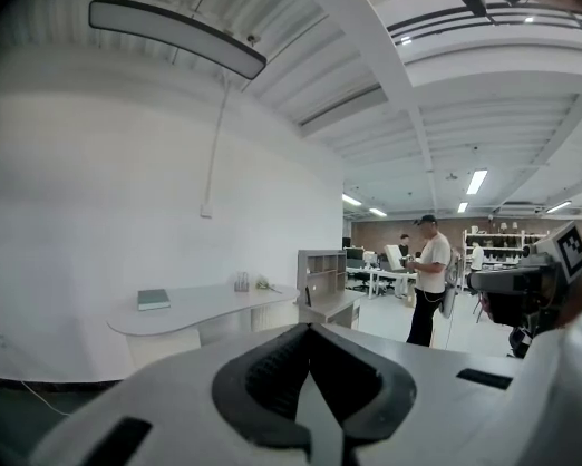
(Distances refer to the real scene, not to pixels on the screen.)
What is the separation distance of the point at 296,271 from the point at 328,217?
3.005 feet

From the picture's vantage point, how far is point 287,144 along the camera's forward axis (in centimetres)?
183.6

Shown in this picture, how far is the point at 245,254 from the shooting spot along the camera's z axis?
57.75 inches

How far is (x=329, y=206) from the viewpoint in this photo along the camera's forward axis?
2.338m

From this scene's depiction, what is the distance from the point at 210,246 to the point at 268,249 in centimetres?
55.0

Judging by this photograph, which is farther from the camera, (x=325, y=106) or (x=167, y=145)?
(x=325, y=106)

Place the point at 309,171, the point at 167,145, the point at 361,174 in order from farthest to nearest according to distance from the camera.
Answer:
the point at 361,174, the point at 309,171, the point at 167,145

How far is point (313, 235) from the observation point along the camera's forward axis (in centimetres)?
207.8

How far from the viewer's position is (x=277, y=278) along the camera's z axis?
1679 mm

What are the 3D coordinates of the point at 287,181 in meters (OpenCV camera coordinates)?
(-0.047, -0.572, 1.820)

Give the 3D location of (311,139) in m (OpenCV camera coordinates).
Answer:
(0.263, -1.276, 2.137)

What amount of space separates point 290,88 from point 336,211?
1.680 meters

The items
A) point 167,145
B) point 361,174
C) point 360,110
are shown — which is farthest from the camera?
point 361,174

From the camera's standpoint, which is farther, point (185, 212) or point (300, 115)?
point (300, 115)

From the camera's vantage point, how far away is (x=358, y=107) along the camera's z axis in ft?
4.645

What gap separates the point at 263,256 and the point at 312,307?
773 millimetres

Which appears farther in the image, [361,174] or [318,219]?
[361,174]

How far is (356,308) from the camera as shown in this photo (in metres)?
1.985

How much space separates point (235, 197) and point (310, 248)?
3.474ft

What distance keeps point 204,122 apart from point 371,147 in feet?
7.270

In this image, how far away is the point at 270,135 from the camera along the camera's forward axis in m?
1.683

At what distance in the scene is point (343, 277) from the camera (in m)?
2.344

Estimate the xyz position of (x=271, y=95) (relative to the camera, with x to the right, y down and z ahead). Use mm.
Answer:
(-234, -1476, 1540)
